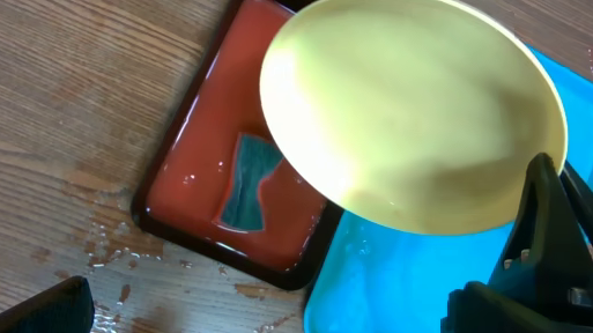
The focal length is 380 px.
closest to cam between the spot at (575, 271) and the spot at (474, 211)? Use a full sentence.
Looking at the spot at (575, 271) and the spot at (474, 211), the camera sits closer to the spot at (575, 271).
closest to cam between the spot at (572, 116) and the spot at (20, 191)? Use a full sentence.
Looking at the spot at (572, 116) and the spot at (20, 191), the camera sits closer to the spot at (20, 191).
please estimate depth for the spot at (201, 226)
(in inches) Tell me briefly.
The depth of the spot at (201, 226) is 14.7 in.
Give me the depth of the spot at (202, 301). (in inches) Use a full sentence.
The distance from the camera to the spot at (202, 301) is 14.8 in.
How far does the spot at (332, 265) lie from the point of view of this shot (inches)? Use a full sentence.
Measured from the camera, the spot at (332, 265) is 16.0 in away.
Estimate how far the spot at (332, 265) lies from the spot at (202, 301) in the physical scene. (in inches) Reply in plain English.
Straight-line distance, the spot at (202, 301) to the spot at (332, 265): 5.5 in.
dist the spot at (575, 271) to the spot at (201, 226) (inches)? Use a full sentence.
The estimated distance from the spot at (201, 226) to the spot at (575, 271) is 11.8 in.
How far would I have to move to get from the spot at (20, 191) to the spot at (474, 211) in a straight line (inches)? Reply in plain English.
Straight-line distance, the spot at (20, 191) to the spot at (474, 211): 15.1 in.
